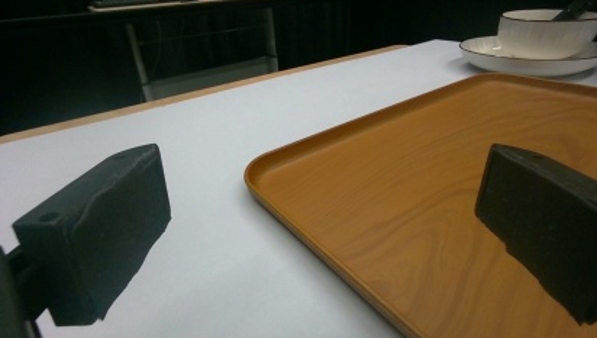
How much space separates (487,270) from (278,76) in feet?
1.52

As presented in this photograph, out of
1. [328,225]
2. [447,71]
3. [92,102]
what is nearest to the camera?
[328,225]

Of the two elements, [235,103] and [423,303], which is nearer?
[423,303]

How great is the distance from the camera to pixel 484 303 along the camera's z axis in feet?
0.46

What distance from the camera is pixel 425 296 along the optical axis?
146 mm

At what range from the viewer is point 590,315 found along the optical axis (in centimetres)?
6.1

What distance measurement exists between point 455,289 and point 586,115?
28.3cm

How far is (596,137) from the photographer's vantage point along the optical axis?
0.27 m

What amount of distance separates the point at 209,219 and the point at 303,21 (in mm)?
1777

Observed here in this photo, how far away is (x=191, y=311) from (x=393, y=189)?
0.15 meters

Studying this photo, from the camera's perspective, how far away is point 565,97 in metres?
0.34

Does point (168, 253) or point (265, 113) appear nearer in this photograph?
point (168, 253)

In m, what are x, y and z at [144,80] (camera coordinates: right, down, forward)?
(-0.756, -0.433, 1.541)

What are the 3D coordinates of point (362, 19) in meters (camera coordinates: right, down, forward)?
(0.350, -0.810, 1.695)

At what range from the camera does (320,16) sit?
176.5cm

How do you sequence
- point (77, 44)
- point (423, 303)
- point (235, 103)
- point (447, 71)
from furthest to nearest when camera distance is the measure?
point (77, 44), point (447, 71), point (235, 103), point (423, 303)

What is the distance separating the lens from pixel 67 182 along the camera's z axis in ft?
0.84

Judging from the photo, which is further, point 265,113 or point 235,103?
point 235,103

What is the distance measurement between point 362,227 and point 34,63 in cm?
179.7

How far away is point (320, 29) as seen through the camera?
1798 millimetres

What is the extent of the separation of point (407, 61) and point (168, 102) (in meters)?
0.40

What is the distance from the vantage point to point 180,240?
0.19 m

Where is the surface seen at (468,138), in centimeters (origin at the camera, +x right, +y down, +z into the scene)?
(15.3, -2.7, 27.9)
